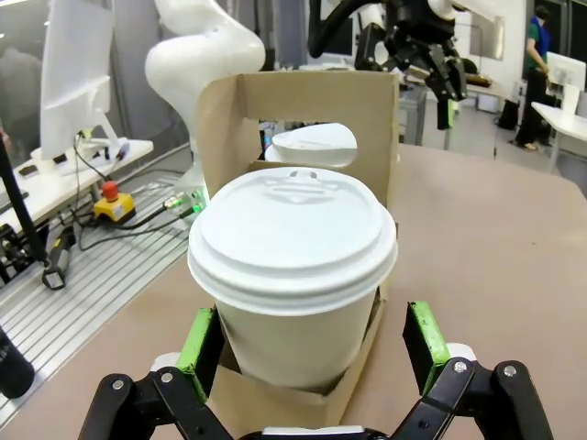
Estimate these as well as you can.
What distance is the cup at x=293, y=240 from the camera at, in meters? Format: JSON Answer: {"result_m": 0.111}
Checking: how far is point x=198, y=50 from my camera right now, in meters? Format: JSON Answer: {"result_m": 0.521}
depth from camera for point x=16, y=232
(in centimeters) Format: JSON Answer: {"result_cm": 58.6}
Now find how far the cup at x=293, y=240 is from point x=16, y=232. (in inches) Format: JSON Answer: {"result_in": 31.6}
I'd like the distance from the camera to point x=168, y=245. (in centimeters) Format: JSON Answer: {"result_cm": 67.2}
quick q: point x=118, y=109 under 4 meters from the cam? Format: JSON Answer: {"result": true}
